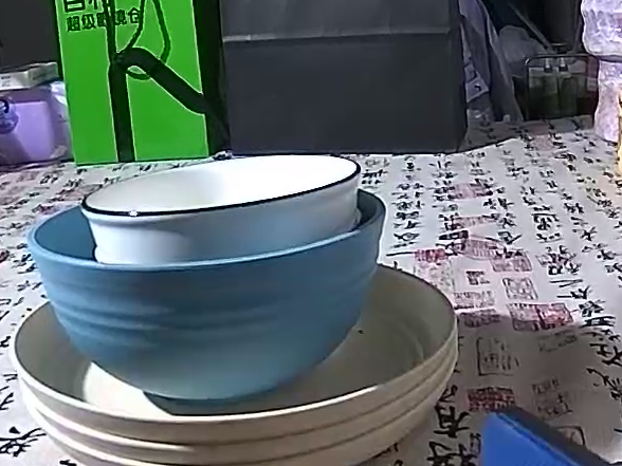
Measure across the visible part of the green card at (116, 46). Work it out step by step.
Real span ~ 19.3 cm
Edges: (60, 53), (218, 36)
Span in the image = sqrt((218 - 60)**2 + (53 - 36)**2) = 159 px
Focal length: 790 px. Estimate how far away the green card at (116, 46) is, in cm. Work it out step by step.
Distance from the camera = focal length * real span / span in the image = 790 * 19.3 / 159 = 95.9 cm
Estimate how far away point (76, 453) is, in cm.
29.6
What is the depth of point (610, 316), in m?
0.398
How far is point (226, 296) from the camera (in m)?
0.273
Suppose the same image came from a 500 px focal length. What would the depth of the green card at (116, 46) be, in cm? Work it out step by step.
Distance from the camera = focal length * real span / span in the image = 500 * 19.3 / 159 = 60.7 cm
